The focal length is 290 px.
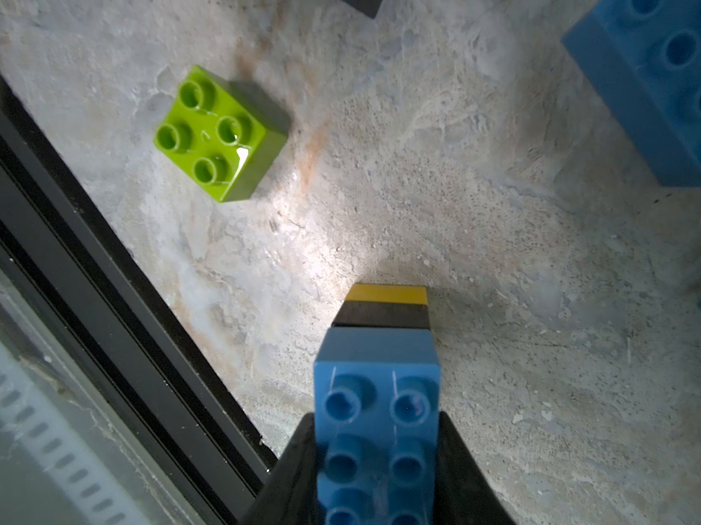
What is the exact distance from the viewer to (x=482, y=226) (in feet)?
0.369

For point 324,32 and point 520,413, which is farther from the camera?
point 520,413

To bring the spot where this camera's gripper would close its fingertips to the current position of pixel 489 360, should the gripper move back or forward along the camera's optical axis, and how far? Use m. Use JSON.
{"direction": "forward", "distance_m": 0.031}

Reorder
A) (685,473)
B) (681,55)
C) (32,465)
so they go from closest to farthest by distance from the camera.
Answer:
(681,55) → (685,473) → (32,465)

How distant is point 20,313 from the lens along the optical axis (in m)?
0.159

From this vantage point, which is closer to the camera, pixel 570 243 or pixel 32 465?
pixel 570 243

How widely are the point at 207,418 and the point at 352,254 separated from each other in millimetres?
116

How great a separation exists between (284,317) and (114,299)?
0.086 metres

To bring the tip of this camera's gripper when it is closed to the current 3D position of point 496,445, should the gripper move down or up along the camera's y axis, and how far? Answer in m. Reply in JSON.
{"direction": "down", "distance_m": 0.032}

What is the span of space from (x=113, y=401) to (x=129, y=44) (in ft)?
0.528

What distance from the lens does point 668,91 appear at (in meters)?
0.079

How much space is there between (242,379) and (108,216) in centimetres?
9.2

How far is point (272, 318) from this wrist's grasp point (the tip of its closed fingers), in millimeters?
66

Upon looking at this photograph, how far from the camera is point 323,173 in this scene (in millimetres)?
117

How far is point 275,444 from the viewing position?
6.30 inches

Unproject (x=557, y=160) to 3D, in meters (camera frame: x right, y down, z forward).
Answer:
(0.076, -0.035, 0.102)

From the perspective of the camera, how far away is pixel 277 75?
0.363ft

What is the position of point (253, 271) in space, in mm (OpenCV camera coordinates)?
(-42, 4, 134)

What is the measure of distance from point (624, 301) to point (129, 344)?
22.5 centimetres

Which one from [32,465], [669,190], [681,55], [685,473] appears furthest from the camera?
[32,465]

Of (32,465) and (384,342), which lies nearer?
(384,342)

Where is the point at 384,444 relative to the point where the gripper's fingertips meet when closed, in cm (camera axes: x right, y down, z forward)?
(0.2, -0.4, -1.6)

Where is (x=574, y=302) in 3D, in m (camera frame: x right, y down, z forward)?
(0.091, 0.015, 0.114)

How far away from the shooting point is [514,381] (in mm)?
128

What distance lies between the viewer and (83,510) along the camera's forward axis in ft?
0.632

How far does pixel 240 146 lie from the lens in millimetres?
103

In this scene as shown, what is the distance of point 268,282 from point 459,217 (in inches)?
3.36
